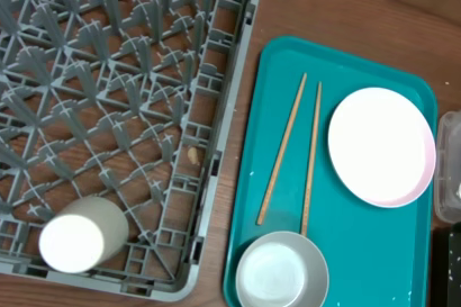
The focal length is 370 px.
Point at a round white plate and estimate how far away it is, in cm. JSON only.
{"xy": [381, 146], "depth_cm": 56.9}
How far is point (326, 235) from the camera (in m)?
0.527
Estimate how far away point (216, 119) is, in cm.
46.6
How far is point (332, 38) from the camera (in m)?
0.581
